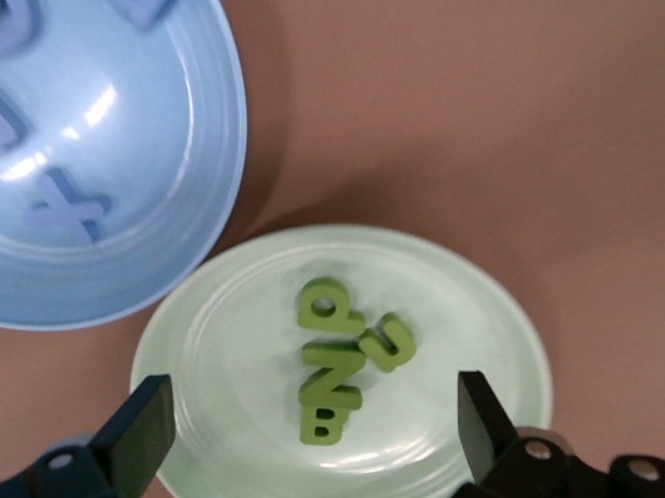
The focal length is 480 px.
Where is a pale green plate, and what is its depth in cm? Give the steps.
Pixel: (472, 316)
Endpoints: (134, 363), (548, 363)
Span in pixels = 548 - 134 = 414 px
Actual span ~ 18.5 cm
Distance = focal length * actual span / span in pixels = 480 * 18.5 / 414 = 21.4 cm
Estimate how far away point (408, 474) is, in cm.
26.5
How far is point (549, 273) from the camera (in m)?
0.231
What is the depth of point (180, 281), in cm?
20.4
